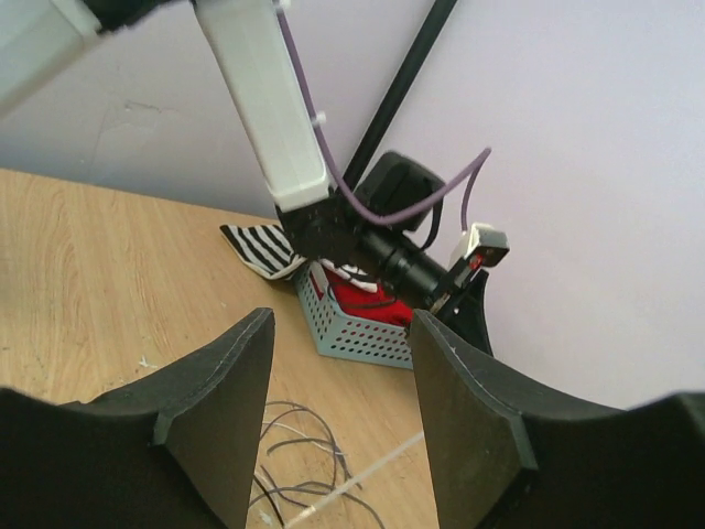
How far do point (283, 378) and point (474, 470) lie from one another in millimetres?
493

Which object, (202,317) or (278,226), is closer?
(202,317)

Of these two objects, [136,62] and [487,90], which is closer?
[136,62]

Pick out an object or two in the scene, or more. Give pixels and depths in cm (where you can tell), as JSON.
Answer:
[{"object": "wires", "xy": [292, 441]}, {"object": "basket", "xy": [342, 331], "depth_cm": 60.4}, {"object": "zip tie", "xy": [375, 468]}]

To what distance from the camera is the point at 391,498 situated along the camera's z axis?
472mm

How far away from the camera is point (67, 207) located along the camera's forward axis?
62.4cm

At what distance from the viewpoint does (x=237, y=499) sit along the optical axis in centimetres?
10.2

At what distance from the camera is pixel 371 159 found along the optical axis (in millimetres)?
1055

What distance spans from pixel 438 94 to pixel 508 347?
1.795 feet

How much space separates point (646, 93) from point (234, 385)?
2.532 ft

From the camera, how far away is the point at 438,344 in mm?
111

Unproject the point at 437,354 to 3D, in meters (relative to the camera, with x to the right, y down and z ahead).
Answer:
(0.021, 0.022, 0.111)

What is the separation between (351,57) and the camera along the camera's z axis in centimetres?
90.1

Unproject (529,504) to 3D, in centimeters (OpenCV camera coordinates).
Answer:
(2.5, 3.4, 6.2)

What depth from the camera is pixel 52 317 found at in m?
0.45

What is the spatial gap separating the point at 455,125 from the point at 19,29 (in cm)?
74.5

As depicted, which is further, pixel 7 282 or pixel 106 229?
pixel 106 229

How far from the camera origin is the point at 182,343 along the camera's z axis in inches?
20.14
